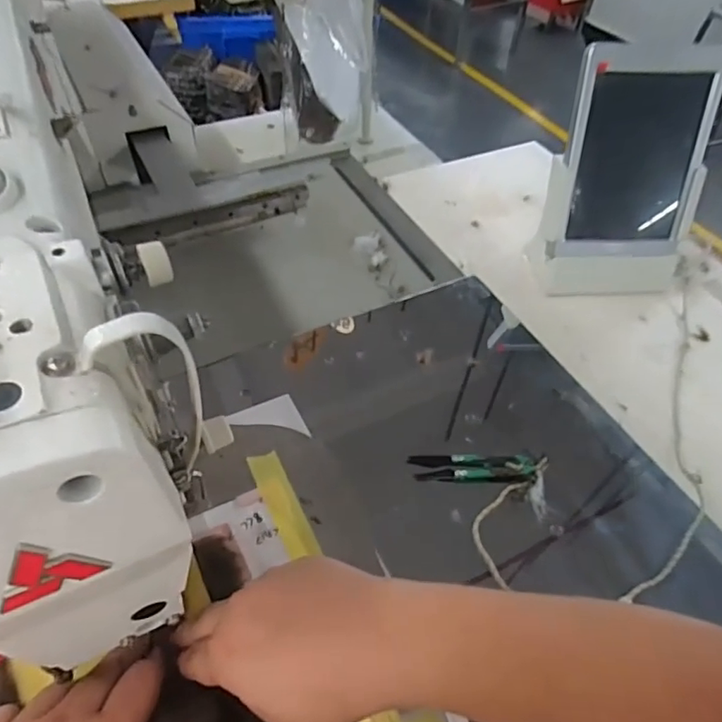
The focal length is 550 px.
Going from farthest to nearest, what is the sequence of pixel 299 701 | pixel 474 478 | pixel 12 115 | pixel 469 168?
pixel 469 168
pixel 474 478
pixel 12 115
pixel 299 701

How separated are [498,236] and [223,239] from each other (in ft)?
1.134

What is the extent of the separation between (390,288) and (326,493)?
26.6cm

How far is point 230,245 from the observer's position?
0.636 meters

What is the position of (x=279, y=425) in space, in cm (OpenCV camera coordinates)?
(-7.2, 5.7, 49.1)

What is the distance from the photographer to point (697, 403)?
0.546 metres

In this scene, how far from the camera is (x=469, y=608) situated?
30.5 centimetres

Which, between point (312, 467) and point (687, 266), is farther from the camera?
point (687, 266)

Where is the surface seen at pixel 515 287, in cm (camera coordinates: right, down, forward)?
(18.5, -8.8, 65.9)

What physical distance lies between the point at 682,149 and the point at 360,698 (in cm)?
61.9

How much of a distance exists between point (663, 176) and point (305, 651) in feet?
2.005

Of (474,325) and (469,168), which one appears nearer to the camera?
(474,325)

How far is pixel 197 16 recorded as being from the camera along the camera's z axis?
64.19 inches

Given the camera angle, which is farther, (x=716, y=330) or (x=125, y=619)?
(x=716, y=330)

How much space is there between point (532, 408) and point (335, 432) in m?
0.186

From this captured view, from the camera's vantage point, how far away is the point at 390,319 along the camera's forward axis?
1.908 feet

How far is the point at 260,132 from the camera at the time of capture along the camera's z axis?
3.484 feet

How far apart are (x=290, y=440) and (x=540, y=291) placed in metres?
0.353

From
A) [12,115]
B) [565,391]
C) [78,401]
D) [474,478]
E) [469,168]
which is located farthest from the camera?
[469,168]

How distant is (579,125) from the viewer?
0.563 metres

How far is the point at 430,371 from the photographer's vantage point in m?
0.538

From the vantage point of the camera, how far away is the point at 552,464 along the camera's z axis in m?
0.469

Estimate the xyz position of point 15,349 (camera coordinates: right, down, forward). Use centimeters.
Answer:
(-12.4, -0.4, 20.1)
